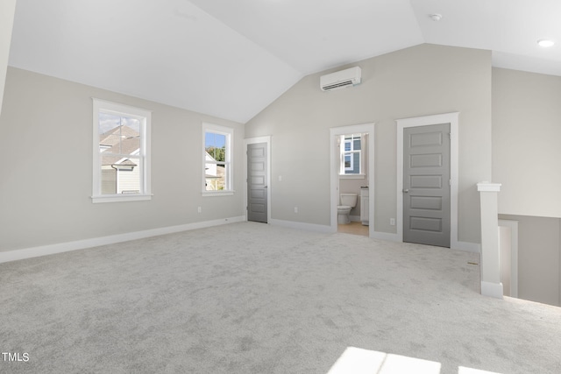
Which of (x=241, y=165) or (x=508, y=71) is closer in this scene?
(x=508, y=71)

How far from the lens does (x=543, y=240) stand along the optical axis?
4.31m

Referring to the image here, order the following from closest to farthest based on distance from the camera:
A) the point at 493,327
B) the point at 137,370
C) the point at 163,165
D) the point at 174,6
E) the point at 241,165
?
the point at 137,370 < the point at 493,327 < the point at 174,6 < the point at 163,165 < the point at 241,165

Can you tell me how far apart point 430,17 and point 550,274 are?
4.29m

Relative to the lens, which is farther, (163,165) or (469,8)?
(163,165)

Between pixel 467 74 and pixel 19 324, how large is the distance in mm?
5866

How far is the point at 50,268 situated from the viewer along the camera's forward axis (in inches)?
128

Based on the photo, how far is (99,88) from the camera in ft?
14.3

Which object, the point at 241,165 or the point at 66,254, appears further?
the point at 241,165

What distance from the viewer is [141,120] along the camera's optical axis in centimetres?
502

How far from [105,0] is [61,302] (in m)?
3.30

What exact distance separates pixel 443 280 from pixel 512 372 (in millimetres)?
1492

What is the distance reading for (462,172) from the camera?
4.17 m

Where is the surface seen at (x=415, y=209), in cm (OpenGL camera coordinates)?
(228, -38, -458)

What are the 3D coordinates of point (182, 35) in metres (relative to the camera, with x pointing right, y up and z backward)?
(-1.44, 2.24, -4.01)

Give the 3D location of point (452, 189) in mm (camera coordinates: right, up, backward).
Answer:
(2676, -41, -4223)

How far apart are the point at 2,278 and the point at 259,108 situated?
205 inches

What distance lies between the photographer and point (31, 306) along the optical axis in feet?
7.50

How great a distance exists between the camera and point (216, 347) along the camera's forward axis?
1.74 metres

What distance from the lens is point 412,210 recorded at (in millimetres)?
4609

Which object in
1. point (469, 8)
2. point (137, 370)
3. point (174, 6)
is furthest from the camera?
point (174, 6)

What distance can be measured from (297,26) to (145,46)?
2252mm

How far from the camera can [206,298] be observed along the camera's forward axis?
96.9 inches
